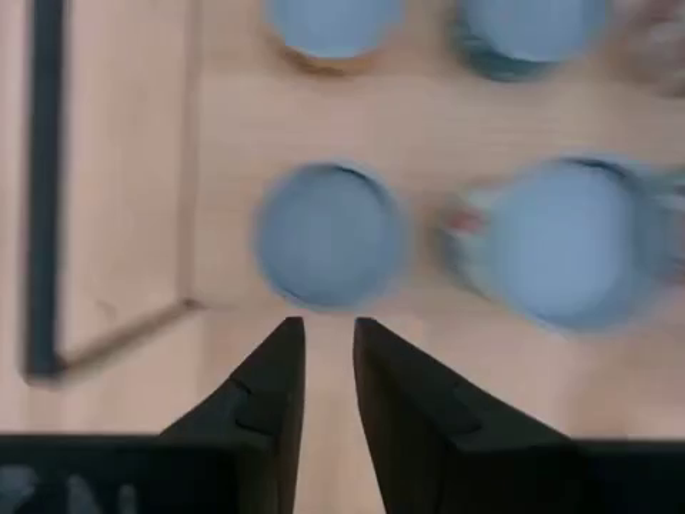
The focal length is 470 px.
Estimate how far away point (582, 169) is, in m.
0.161
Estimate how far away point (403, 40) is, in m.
0.241
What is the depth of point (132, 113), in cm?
30.0
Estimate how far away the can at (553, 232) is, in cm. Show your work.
True size ~ 6.2 cm
Edges: (529, 167), (589, 330)
Apparent size = sqrt((589 - 529)**2 + (330 - 167)**2) = 174 px
Distance = focal length * true size / apparent size = 470 * 6.2 / 174 = 16.7 cm
